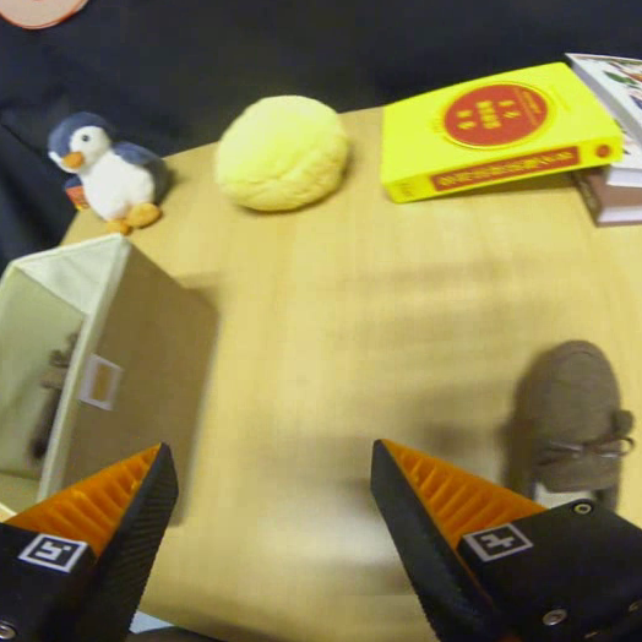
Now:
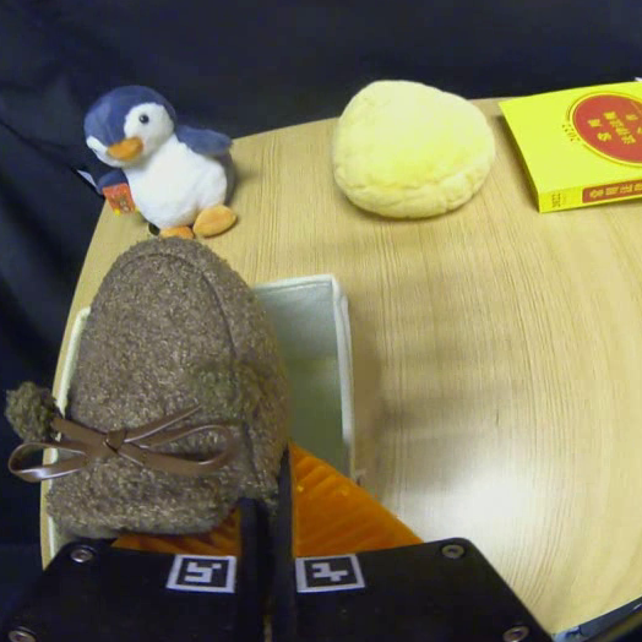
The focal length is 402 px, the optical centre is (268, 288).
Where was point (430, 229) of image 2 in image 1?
[292, 221]
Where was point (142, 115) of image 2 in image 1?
[84, 135]
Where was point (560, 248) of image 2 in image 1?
[406, 235]
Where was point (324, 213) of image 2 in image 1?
[220, 209]
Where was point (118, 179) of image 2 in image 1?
[76, 182]
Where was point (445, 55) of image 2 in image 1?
[355, 70]
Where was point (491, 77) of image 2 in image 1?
[404, 86]
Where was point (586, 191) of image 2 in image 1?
[433, 179]
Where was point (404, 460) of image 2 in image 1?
[218, 406]
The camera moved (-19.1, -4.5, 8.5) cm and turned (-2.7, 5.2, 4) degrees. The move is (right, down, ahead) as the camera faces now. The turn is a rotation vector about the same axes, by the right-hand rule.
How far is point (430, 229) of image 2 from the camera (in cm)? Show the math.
Match in image 1: (292, 221)
Lens distortion: too large to triangulate
Estimated depth: about 39.1 cm
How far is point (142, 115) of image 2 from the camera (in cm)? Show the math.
Match in image 1: (84, 135)
Lens distortion: too large to triangulate
Estimated depth: about 36.7 cm
